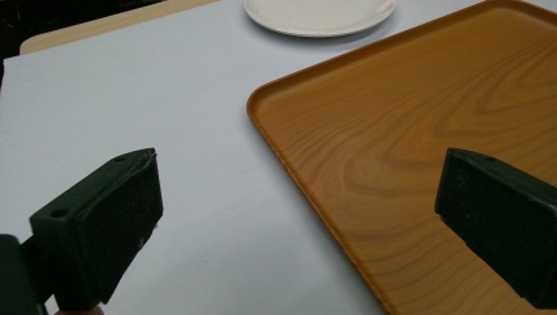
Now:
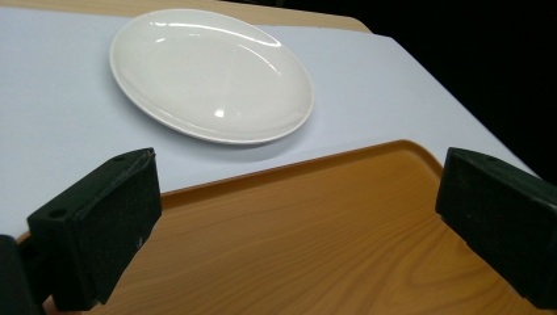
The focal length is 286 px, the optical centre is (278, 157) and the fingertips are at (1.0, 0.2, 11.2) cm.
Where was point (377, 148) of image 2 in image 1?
[466, 11]
